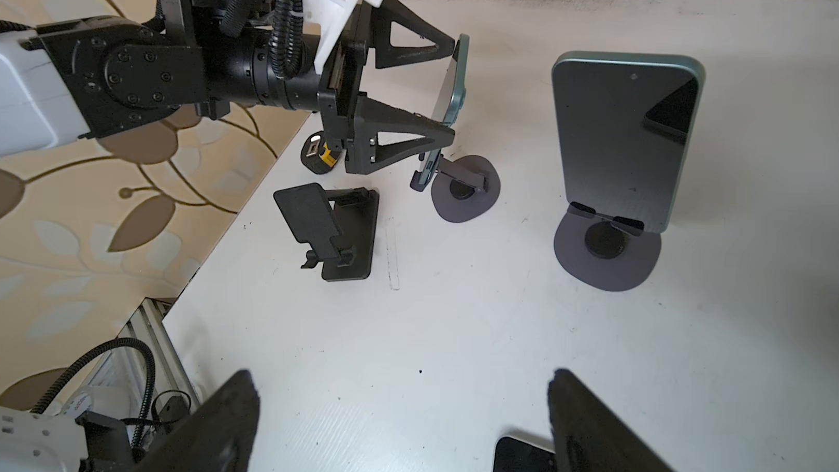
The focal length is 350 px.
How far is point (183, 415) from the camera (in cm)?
44.5
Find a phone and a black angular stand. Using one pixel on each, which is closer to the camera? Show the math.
Phone: at (626, 98), depth: about 18.9 cm
Black angular stand: at (350, 256), depth: about 40.3 cm
Compare the depths: 18.9 < 40.3
Closer: phone
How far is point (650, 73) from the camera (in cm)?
17.1
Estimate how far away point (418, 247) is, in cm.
41.4
